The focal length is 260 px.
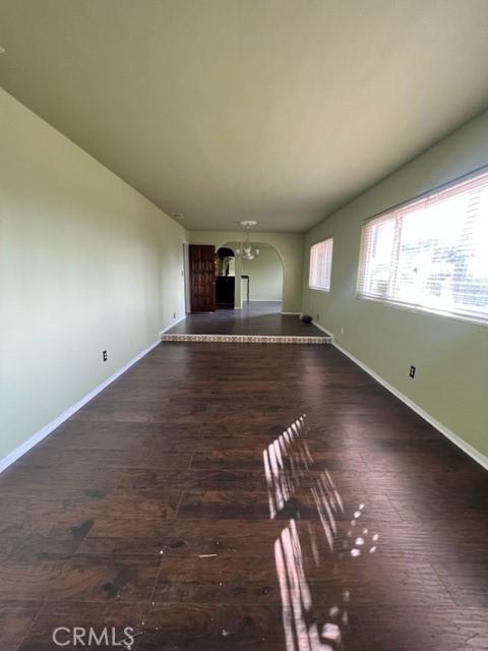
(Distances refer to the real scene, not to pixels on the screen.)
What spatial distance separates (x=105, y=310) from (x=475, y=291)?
3.48m

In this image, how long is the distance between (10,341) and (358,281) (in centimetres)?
408

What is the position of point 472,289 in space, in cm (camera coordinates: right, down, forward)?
(175, -28, 203)

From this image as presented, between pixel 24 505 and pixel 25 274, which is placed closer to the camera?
pixel 24 505

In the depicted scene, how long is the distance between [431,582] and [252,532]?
31.9 inches

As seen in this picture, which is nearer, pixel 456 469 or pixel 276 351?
pixel 456 469

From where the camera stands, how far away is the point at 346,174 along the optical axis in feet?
10.1

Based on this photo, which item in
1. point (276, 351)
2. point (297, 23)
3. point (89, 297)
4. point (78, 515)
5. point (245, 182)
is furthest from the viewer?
point (276, 351)

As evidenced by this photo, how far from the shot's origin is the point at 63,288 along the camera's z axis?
2.31m

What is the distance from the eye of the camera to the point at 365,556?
127cm

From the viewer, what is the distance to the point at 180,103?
183 centimetres

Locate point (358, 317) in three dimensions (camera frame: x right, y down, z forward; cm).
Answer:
(173, -12, 400)

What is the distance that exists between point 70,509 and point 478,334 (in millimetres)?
2907

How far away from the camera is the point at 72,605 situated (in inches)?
41.8

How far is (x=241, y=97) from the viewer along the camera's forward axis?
5.79 feet

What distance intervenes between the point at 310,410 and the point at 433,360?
1.20m

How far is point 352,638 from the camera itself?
0.98 m

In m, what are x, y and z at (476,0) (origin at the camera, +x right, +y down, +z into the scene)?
(0.97, -1.36, 1.11)

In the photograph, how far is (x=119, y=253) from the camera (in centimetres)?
332

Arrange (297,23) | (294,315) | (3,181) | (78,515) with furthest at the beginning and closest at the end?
(294,315) → (3,181) → (78,515) → (297,23)

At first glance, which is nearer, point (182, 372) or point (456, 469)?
point (456, 469)

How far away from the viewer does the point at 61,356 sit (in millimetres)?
2312

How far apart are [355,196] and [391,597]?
4.36 metres
